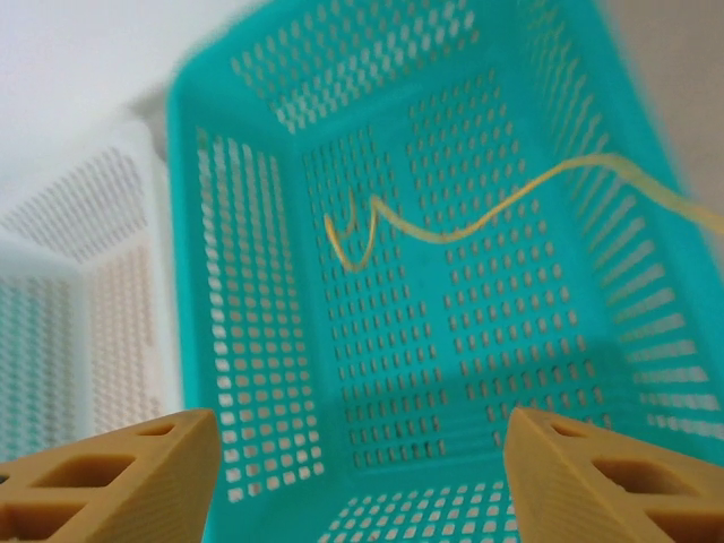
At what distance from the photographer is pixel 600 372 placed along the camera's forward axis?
25.2cm

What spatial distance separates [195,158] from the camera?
310 mm

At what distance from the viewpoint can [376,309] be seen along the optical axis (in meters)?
0.325

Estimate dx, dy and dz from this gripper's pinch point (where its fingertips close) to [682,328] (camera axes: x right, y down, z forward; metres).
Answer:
(0.127, -0.010, 0.080)

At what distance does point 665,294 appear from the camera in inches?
7.12

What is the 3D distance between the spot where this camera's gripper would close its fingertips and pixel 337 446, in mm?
241

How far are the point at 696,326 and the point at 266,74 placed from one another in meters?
0.291

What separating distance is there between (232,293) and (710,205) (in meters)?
0.293

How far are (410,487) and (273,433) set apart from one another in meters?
0.093

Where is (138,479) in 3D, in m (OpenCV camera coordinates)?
(-0.032, 0.031, 0.065)

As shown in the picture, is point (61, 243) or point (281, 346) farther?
point (61, 243)

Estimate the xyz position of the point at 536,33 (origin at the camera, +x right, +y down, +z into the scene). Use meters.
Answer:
(0.100, -0.133, 0.250)

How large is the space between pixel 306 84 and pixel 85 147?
190mm

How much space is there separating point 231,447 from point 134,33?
35.1 centimetres

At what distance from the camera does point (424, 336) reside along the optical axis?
305mm

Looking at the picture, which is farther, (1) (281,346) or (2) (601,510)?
(1) (281,346)

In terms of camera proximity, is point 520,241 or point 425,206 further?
point 425,206

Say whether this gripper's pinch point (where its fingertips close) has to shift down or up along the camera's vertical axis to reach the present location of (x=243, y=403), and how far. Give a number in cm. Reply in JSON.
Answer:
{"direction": "down", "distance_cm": 5.0}

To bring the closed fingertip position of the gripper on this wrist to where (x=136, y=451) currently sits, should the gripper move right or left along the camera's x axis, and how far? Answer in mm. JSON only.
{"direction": "left", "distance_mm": 37}

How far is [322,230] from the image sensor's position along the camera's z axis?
0.359 meters

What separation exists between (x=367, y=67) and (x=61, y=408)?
1.362 feet

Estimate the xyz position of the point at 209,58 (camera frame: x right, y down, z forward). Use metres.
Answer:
(-0.102, -0.143, 0.301)

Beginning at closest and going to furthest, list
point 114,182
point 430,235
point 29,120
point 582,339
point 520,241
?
point 582,339
point 520,241
point 430,235
point 114,182
point 29,120

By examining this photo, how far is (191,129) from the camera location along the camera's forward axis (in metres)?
0.316

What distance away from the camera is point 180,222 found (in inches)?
11.29

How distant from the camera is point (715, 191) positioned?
250mm

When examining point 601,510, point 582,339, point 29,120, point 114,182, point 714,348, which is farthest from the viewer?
point 29,120
